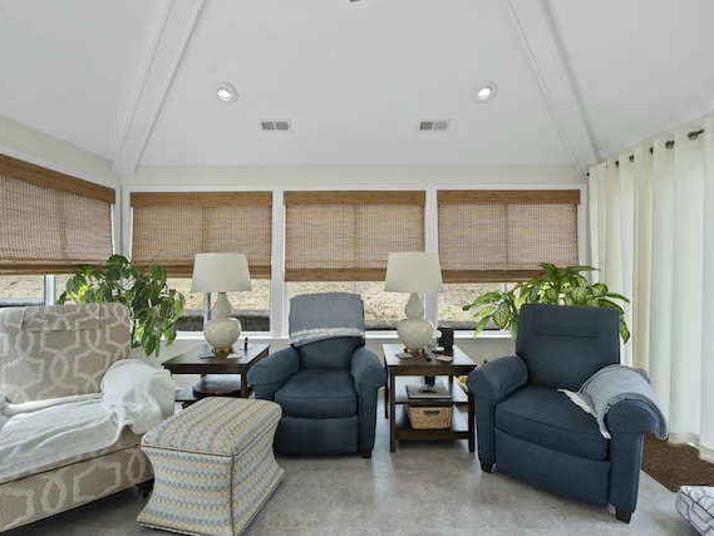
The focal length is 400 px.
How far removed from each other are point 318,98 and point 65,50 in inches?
67.8

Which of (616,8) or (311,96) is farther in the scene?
(311,96)

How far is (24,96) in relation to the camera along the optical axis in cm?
270

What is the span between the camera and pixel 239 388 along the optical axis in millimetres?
2939

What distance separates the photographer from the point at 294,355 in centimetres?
292

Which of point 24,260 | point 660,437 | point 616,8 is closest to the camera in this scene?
point 660,437

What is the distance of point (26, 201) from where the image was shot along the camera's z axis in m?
2.89

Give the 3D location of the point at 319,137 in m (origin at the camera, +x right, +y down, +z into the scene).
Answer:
(-0.34, -1.19, 3.60)

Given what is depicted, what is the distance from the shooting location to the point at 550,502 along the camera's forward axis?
80.7 inches

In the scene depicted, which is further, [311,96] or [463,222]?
[463,222]

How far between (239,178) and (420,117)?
1.81 metres

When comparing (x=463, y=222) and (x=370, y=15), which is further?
(x=463, y=222)

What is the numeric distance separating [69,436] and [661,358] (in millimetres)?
3752

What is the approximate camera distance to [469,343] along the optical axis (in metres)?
3.92

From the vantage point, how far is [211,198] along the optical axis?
3.83m

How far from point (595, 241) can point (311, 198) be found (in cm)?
275

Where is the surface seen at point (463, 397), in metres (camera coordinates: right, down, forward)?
(0.73, 0.89, 2.72)

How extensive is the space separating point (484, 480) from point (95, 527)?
2011 mm

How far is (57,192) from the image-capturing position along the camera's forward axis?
10.3 ft

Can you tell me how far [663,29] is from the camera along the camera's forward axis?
236 cm

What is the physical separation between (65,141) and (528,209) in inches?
163

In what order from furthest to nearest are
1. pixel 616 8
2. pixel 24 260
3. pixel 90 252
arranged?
pixel 90 252, pixel 24 260, pixel 616 8

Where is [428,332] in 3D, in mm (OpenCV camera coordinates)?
(527, 471, 2913)
